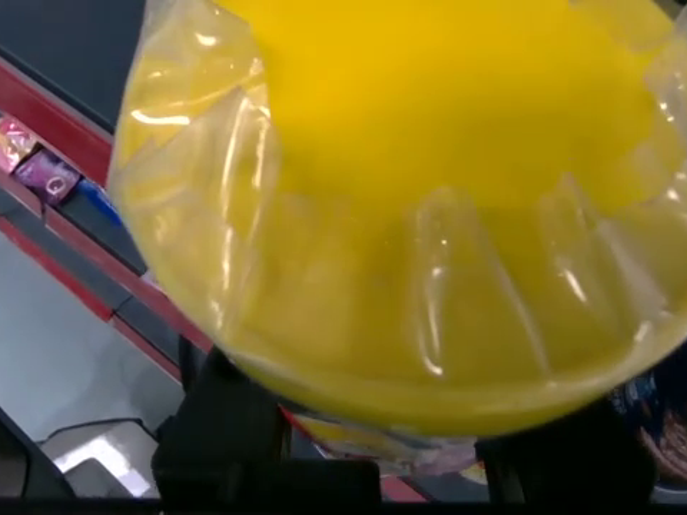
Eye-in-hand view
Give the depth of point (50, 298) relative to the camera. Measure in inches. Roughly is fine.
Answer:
47 inches
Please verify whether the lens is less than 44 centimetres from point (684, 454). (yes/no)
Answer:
yes
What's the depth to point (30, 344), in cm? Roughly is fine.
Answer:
114 centimetres
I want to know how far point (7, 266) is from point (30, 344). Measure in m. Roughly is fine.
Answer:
0.24 metres
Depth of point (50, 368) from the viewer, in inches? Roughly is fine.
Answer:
44 inches
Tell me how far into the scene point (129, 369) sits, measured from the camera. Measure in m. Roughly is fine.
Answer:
1.11 metres
